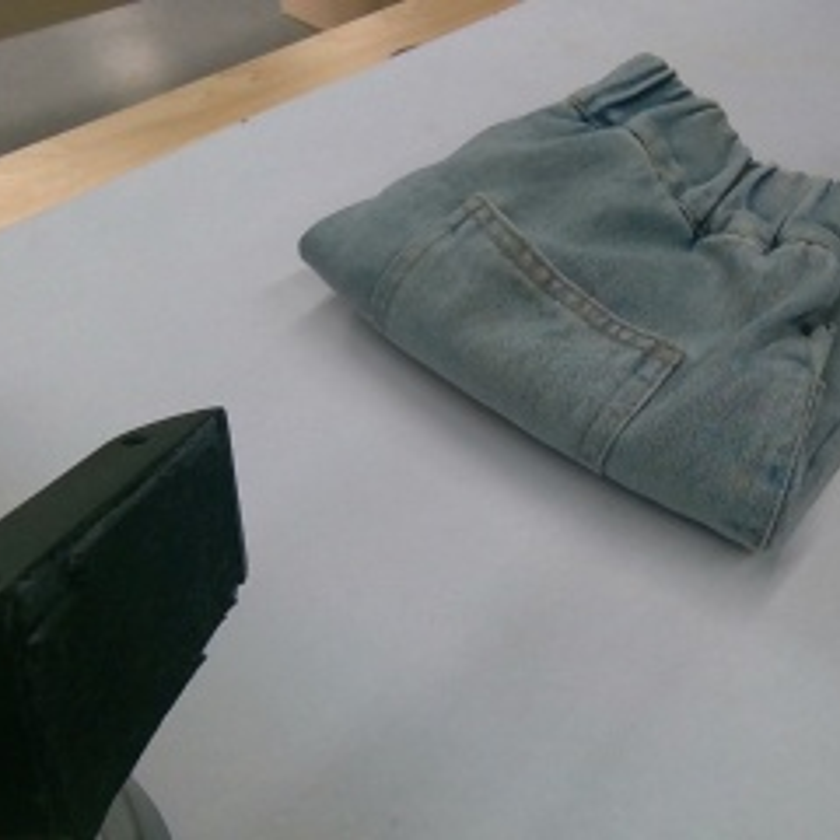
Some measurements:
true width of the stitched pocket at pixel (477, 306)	0.049 m
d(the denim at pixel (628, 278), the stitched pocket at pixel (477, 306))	0.052 m
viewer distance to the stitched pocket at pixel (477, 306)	0.249 m
